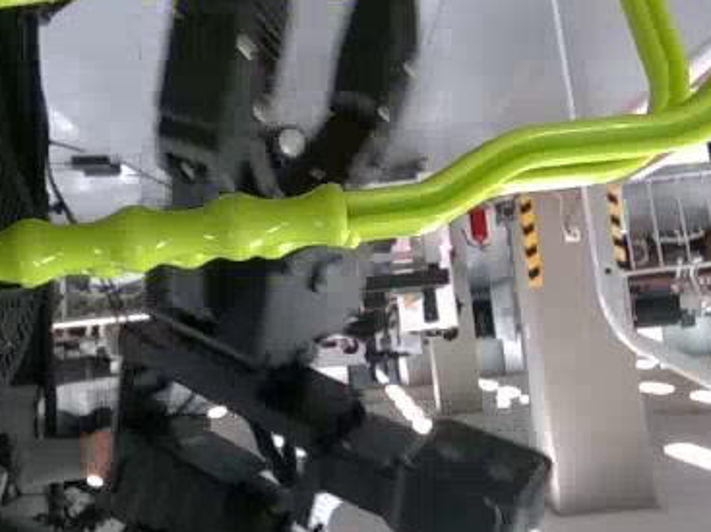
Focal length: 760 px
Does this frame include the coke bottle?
no
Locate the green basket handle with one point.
(144, 240)
